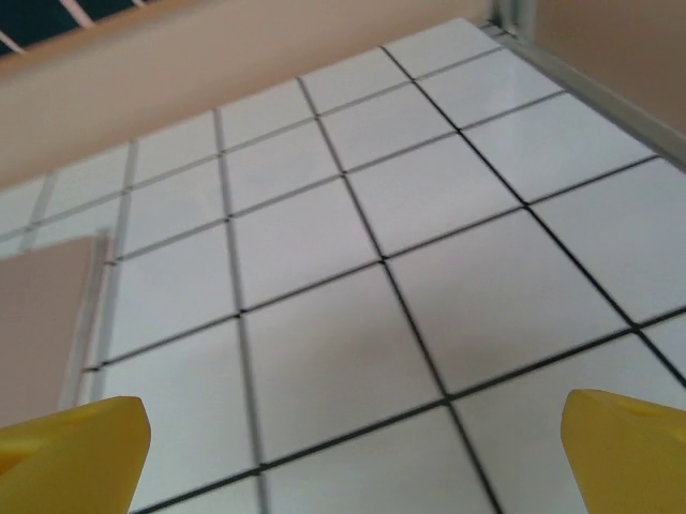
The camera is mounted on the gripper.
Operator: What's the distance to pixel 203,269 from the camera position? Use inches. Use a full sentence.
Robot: In this image, the depth of pixel 203,269 is roughly 12.3 in.
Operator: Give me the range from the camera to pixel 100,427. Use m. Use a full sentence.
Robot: Looking through the camera, pixel 100,427 is about 0.078 m away.
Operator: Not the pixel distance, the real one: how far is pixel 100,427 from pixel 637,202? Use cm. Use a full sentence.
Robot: Going straight from pixel 100,427 to pixel 637,202 covers 29.5 cm.
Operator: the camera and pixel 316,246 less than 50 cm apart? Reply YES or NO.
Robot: YES
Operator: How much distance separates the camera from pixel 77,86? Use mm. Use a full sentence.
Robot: Pixel 77,86 sits 443 mm from the camera.
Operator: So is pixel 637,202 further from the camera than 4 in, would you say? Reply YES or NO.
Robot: YES
